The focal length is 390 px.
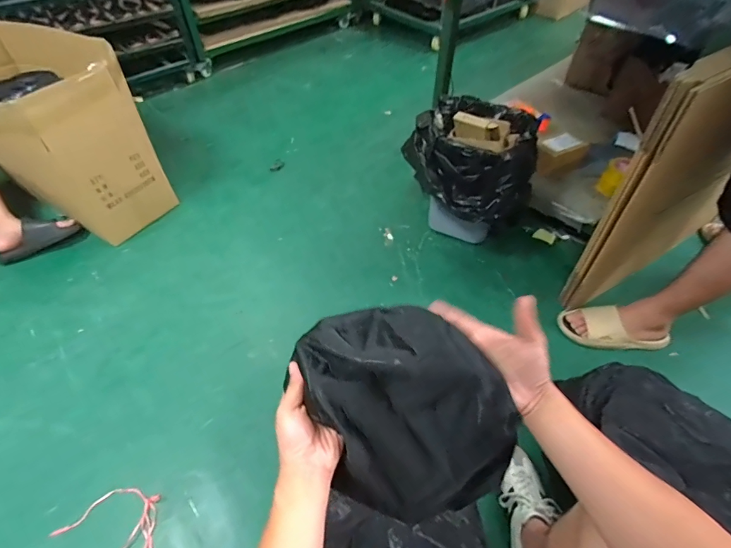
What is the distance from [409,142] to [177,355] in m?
0.969

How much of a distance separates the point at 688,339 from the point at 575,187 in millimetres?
586

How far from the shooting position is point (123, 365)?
3.626ft

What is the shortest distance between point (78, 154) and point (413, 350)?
4.208 feet

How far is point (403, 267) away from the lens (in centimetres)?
135.9

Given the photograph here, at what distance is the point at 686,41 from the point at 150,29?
2225mm

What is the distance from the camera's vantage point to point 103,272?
4.318ft

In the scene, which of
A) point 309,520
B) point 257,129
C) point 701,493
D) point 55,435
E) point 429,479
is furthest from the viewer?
point 257,129

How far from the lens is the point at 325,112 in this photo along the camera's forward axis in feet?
6.517

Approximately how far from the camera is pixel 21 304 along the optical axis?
122.4 centimetres

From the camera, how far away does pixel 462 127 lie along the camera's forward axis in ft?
3.817

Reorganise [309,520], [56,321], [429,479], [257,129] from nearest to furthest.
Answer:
[309,520], [429,479], [56,321], [257,129]

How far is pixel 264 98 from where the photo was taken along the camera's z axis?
2.158 m

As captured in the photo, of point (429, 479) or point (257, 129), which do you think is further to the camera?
point (257, 129)

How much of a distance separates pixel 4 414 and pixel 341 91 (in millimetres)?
1978

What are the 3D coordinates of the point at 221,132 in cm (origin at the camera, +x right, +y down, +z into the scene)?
(-72.8, -71.2, 196.8)

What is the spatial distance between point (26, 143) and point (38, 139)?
5.7 cm

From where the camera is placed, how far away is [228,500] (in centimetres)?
90.3

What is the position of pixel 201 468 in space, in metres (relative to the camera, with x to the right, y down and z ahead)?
(-0.395, 0.468, 0.927)

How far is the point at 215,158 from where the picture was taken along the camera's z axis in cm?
179.1

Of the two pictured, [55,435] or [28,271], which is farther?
[28,271]

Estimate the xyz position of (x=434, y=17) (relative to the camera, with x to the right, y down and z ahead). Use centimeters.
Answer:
(35.7, -133.7, 206.0)

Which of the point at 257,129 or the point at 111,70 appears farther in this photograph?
the point at 257,129
